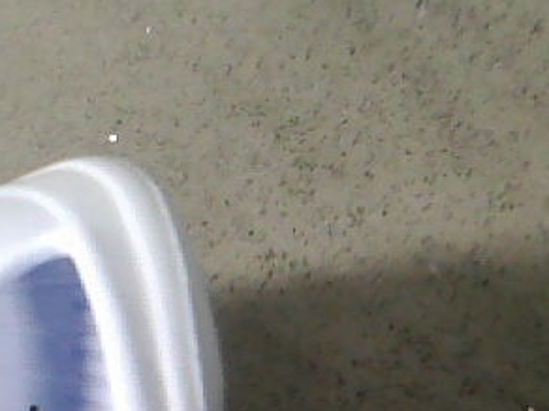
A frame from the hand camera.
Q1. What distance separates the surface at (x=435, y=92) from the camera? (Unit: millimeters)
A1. Roughly 375mm from the viewpoint.

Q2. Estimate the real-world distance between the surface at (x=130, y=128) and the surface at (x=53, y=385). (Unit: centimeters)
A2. That's roughly 35.9cm.

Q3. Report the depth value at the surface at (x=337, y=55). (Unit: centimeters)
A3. Its depth is about 42.1cm.

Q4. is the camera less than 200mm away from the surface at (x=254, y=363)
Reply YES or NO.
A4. NO

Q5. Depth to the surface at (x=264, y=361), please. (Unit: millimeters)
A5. Roughly 364mm from the viewpoint.

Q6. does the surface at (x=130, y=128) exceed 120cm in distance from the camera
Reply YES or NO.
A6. NO

